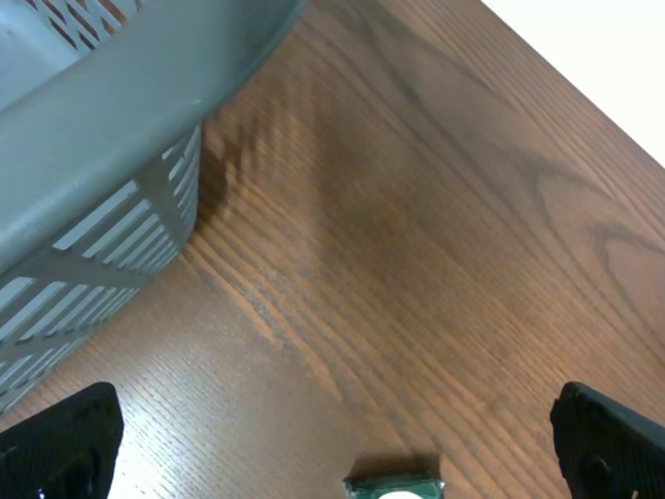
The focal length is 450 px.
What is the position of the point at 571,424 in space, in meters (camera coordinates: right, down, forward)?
(0.045, 0.033, 0.084)

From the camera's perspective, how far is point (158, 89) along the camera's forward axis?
0.09 metres

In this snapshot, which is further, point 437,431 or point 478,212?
point 478,212

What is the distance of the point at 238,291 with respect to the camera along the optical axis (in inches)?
13.07

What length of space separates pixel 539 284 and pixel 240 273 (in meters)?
0.24

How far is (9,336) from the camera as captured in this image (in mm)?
143

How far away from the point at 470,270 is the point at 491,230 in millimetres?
40

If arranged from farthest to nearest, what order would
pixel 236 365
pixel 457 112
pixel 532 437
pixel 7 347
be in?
pixel 457 112 → pixel 532 437 → pixel 236 365 → pixel 7 347

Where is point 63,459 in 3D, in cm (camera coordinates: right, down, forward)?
(-4.8, 3.8, 8.0)

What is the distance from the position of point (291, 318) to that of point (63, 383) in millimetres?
160

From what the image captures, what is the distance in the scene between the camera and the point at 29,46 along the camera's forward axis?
32.1cm

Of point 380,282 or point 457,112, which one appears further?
point 457,112

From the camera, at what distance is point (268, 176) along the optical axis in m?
0.35

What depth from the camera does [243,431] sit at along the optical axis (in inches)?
12.43

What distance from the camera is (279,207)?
348 millimetres

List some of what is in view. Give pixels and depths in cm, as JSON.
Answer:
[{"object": "grey slatted plastic basket", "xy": [39, 167], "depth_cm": 8.0}]

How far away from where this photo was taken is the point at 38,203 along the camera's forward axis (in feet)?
0.26

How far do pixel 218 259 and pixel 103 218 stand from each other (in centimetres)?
21.2
